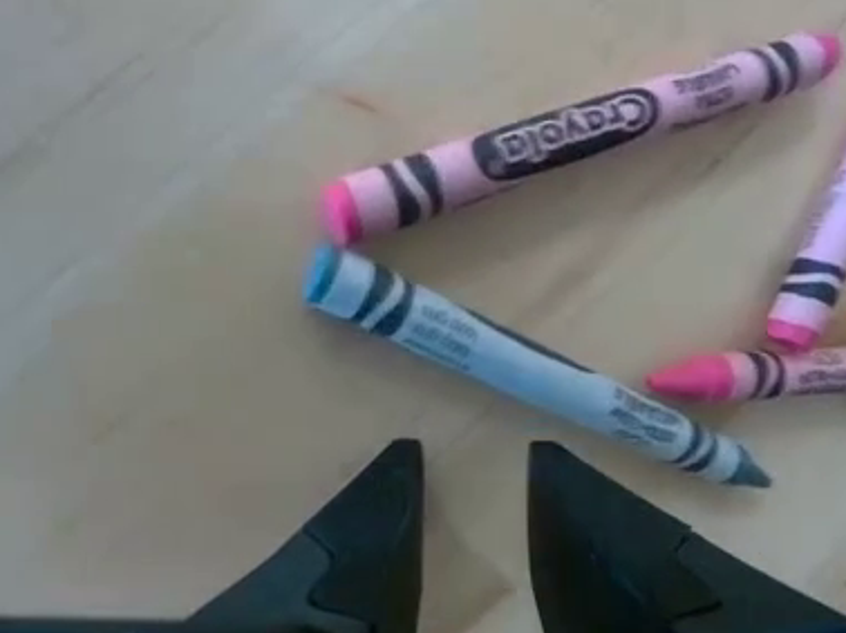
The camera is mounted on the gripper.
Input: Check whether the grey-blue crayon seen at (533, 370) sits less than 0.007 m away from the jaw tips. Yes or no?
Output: No
